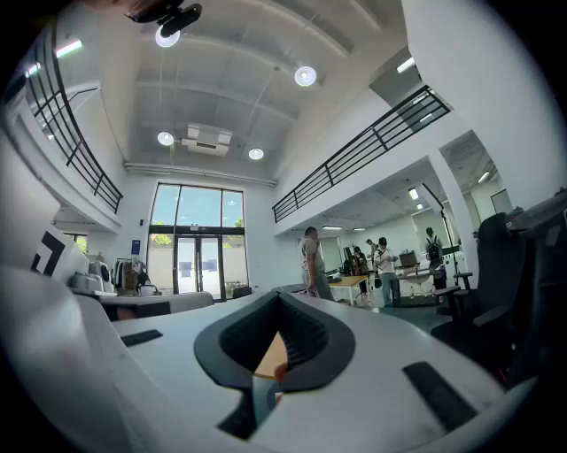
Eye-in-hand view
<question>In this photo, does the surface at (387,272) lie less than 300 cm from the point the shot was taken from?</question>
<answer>Yep</answer>
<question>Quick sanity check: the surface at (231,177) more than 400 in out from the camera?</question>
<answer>Nope</answer>
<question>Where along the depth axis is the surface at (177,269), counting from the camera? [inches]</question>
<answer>128.1 in</answer>
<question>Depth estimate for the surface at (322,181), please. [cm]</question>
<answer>315.5 cm</answer>
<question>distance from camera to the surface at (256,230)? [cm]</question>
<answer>462.6 cm</answer>
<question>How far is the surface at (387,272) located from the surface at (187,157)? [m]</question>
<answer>6.274 m</answer>
